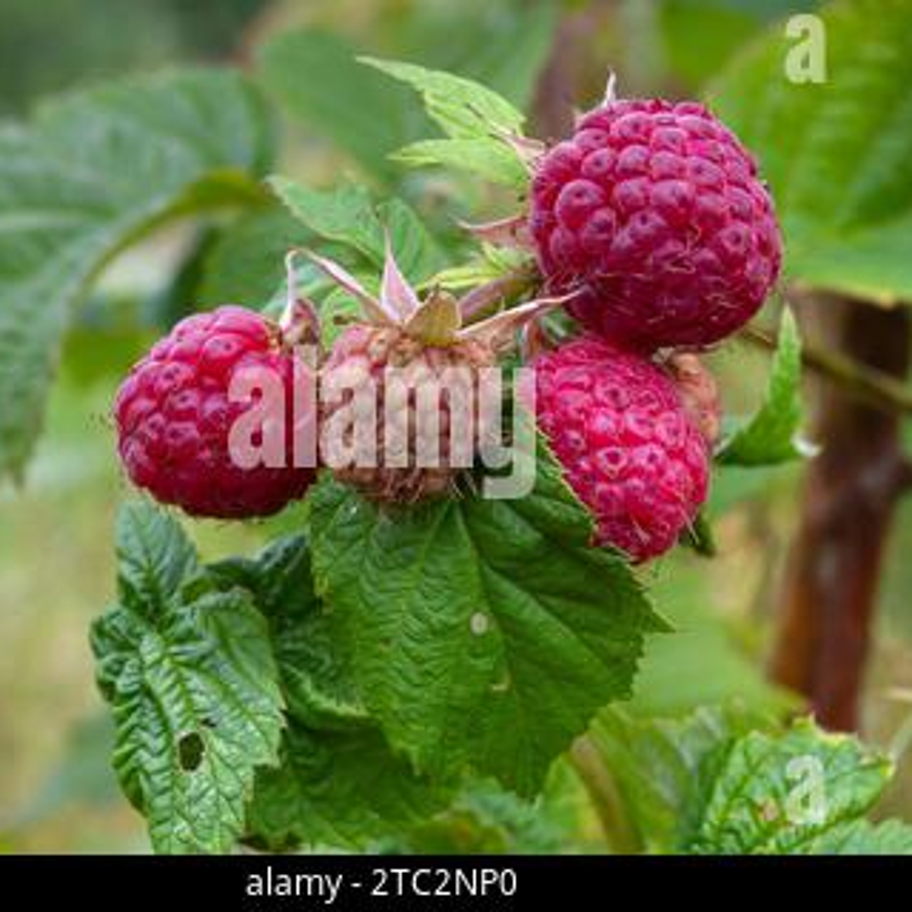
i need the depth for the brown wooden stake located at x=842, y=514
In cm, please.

37 cm

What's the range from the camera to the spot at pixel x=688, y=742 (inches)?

11 in

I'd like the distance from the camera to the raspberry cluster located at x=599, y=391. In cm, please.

22 cm

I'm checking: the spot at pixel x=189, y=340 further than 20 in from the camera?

nope

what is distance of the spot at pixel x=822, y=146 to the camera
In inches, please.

13 in

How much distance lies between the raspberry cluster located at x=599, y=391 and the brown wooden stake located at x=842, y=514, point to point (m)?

0.15 m

